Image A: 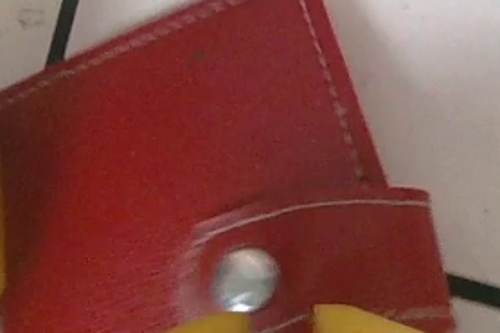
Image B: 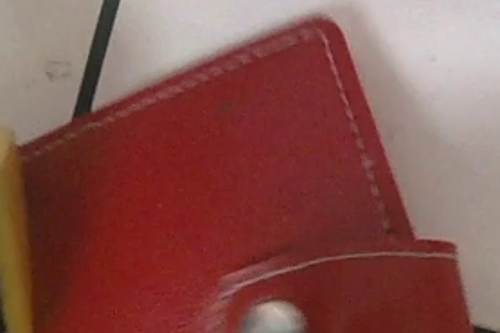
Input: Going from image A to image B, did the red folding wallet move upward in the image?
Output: no
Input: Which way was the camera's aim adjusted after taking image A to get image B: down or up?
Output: up
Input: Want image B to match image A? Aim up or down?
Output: down
